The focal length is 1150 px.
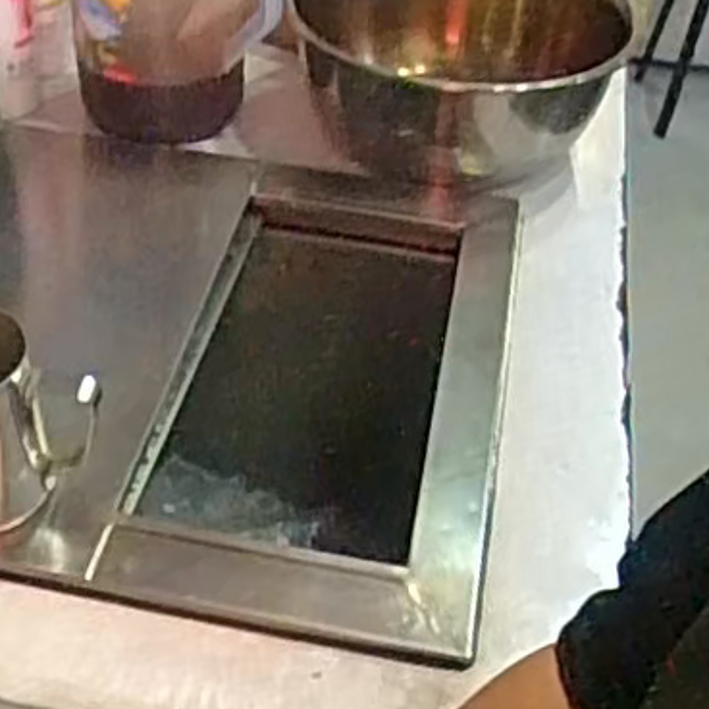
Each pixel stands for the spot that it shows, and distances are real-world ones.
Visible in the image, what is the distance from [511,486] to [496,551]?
0.177 ft

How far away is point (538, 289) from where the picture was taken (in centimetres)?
84.9

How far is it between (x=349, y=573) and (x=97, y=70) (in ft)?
1.630

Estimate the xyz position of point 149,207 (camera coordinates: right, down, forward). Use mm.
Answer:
(-159, -114, 881)

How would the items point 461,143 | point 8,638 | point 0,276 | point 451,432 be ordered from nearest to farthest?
point 8,638, point 451,432, point 0,276, point 461,143

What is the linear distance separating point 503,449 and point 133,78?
16.93 inches

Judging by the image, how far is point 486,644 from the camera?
2.014ft

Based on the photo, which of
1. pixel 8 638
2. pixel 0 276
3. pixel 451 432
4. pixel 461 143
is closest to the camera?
pixel 8 638

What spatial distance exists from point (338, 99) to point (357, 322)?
0.641 feet

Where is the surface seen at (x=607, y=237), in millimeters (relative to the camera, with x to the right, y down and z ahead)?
(199, -92, 920)

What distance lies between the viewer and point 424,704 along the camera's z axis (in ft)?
1.928

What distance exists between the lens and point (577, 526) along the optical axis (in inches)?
26.61

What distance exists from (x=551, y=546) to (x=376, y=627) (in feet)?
0.390

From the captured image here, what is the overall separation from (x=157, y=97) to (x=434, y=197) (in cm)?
23.7

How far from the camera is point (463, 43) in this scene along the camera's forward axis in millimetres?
1027

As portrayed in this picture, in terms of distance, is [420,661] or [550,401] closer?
[420,661]

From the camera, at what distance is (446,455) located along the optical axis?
0.709 m

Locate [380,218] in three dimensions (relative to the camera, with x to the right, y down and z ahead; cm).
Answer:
(2.0, -10.8, 91.1)

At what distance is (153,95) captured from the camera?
0.914 m

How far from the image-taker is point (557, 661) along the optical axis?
477 mm

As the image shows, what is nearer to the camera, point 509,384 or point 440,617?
point 440,617

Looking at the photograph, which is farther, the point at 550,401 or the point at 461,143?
the point at 461,143

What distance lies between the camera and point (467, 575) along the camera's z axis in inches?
25.15
